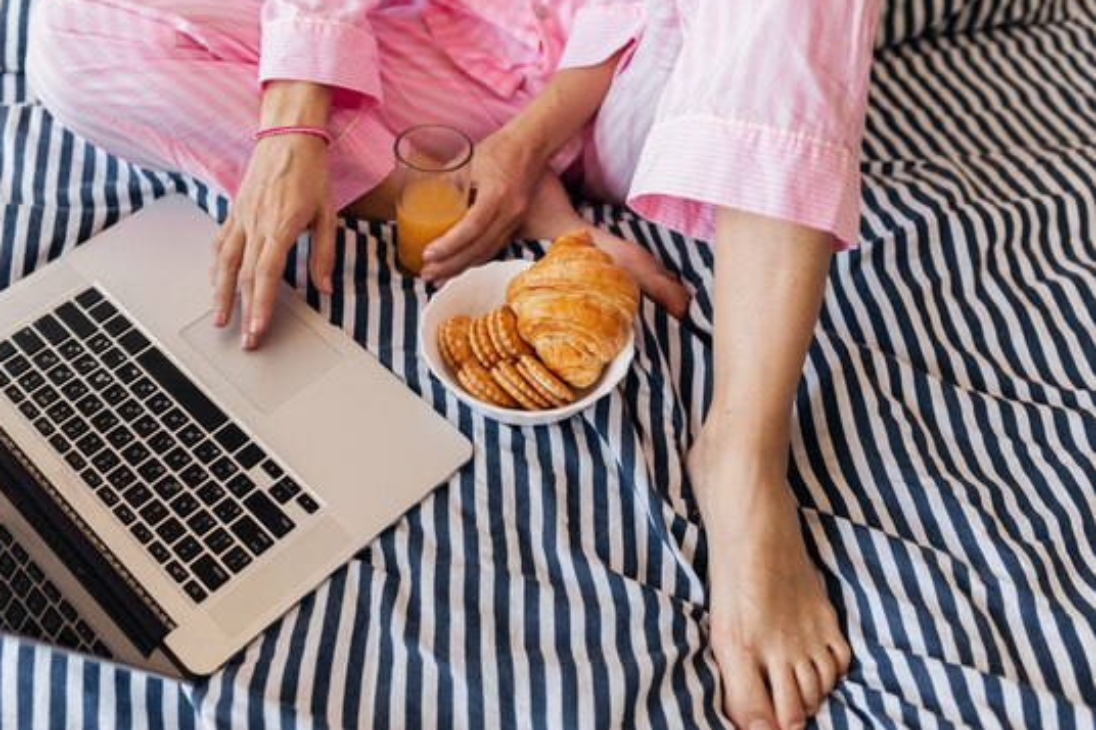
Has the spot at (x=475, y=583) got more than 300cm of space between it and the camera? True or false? false
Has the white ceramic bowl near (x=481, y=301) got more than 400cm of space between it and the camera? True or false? false
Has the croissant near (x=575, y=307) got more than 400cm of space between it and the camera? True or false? false
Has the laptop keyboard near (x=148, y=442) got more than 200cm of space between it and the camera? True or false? false
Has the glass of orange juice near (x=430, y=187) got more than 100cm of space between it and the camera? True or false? true
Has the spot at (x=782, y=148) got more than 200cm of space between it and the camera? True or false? false
